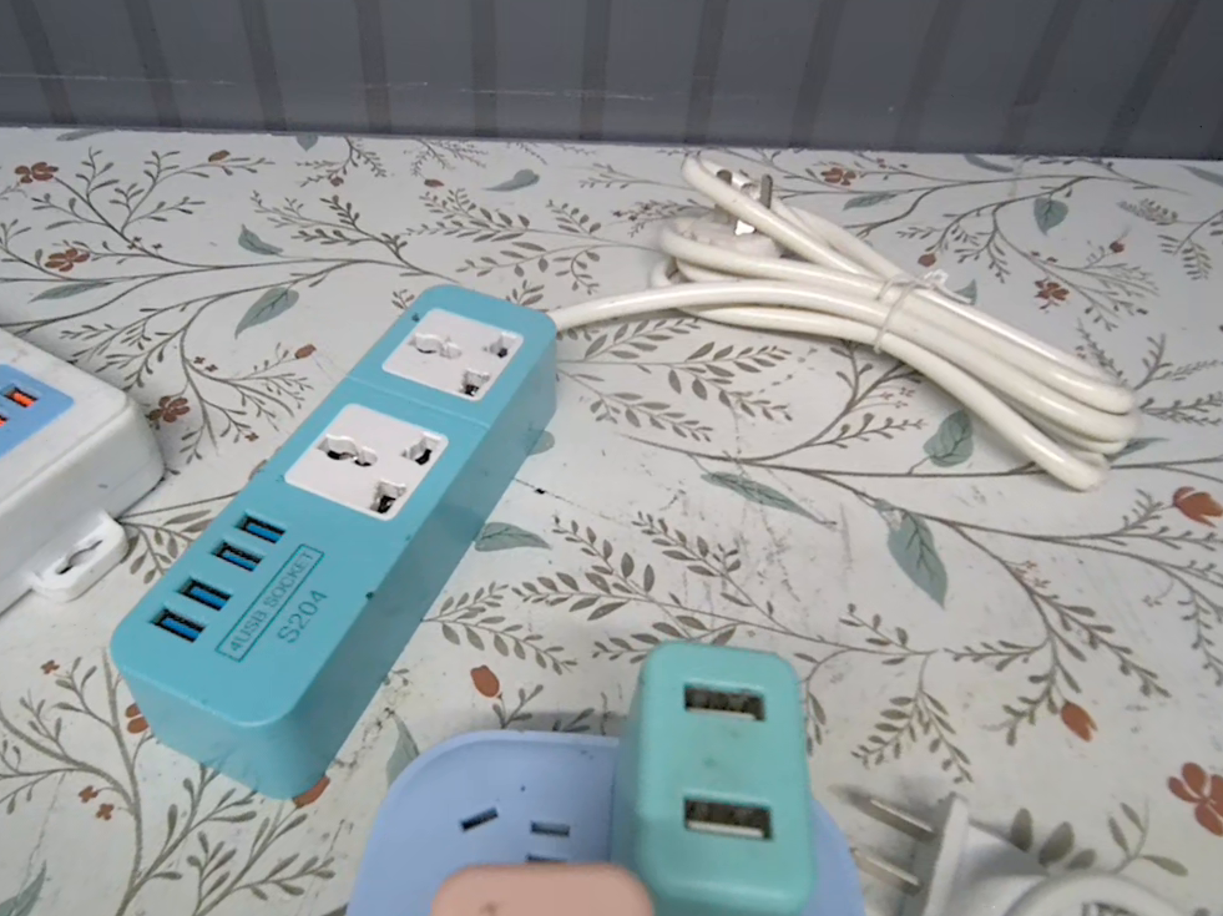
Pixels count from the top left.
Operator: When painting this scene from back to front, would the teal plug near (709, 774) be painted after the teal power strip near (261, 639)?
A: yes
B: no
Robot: A
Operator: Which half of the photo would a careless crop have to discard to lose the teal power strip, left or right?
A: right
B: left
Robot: B
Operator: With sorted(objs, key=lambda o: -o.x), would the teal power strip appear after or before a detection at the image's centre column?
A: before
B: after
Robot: B
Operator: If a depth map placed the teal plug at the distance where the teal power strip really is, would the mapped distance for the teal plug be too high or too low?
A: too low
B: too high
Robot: B
